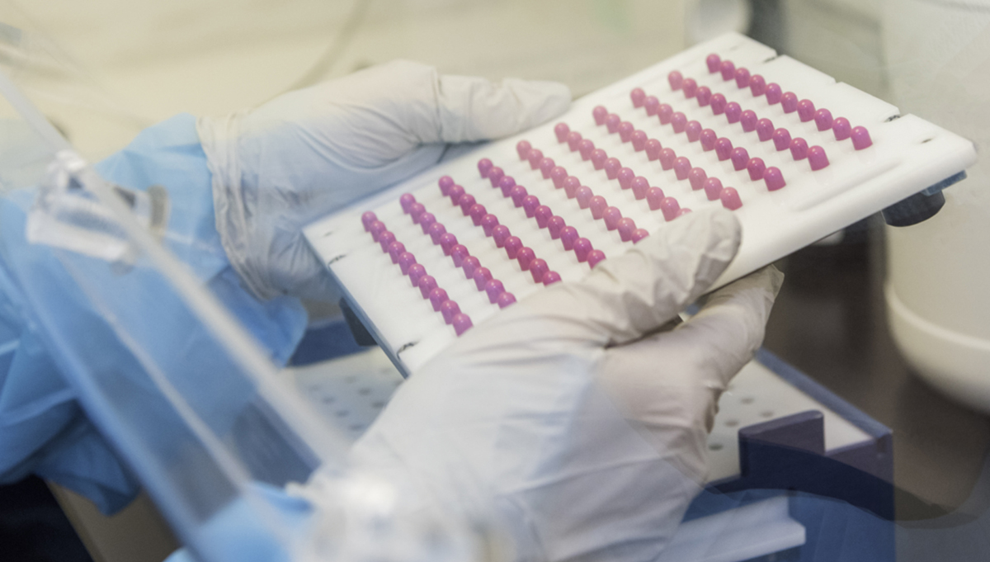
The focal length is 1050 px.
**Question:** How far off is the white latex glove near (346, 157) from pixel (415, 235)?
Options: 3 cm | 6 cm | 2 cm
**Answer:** 6 cm

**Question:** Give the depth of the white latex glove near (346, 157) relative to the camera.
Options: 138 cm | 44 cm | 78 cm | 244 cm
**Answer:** 44 cm

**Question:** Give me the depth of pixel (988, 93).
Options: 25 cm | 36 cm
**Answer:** 36 cm

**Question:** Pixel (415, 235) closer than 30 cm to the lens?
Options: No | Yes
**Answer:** No

